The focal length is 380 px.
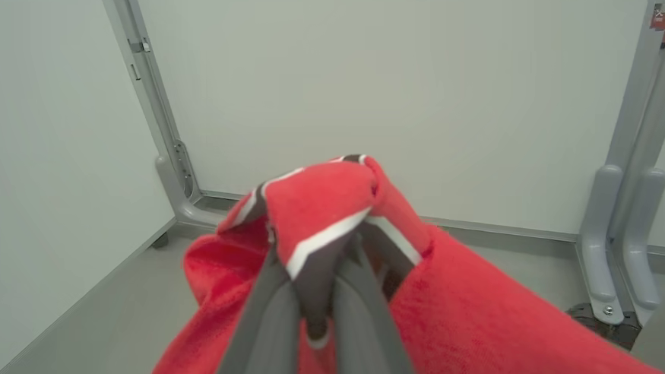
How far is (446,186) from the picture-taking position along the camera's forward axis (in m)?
0.812

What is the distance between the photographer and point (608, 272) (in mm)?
687

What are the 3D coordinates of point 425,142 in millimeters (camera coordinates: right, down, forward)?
(190, -91, 775)

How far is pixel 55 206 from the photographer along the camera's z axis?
651 millimetres

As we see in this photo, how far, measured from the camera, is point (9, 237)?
58.1 cm

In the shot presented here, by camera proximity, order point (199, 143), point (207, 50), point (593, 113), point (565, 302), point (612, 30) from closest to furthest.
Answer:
point (612, 30), point (593, 113), point (565, 302), point (207, 50), point (199, 143)

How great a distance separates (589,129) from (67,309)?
1025 mm

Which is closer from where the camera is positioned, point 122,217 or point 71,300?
point 71,300

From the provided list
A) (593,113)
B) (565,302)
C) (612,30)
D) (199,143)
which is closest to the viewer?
(612,30)

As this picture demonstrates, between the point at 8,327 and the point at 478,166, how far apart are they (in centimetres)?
91.2

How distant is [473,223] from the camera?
2.741 ft

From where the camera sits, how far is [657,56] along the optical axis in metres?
0.586

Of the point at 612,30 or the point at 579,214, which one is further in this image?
the point at 579,214

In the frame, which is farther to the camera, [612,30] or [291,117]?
[291,117]

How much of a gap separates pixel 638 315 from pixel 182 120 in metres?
1.013

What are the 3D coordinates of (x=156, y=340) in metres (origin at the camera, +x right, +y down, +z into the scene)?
(-0.356, 0.312, 0.731)

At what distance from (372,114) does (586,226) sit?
46.2 cm

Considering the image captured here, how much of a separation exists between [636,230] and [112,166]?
1025 mm

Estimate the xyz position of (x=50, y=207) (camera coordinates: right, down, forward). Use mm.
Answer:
(-520, 39, 643)

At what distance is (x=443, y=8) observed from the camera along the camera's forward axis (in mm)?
639

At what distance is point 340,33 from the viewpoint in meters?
0.711

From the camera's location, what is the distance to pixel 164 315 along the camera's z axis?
0.785 meters

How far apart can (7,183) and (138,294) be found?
0.385 m
